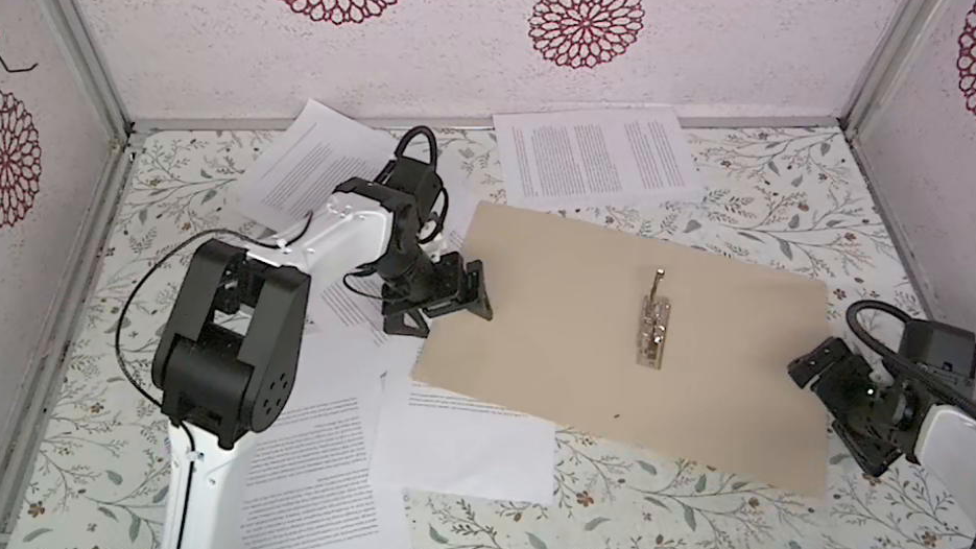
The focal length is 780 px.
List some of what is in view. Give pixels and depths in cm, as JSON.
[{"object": "white printed sheet", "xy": [623, 159], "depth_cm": 119.5}]
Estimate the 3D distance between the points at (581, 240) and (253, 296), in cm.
60.8
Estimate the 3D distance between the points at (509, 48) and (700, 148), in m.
0.337
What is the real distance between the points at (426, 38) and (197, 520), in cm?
75.6
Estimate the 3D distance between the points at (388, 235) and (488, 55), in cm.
51.6
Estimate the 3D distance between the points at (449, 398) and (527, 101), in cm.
52.7
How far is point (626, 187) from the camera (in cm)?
116.5
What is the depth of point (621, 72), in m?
1.220
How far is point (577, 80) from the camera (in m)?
1.235
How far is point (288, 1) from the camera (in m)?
1.110
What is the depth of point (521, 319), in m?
0.991
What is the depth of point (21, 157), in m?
1.014
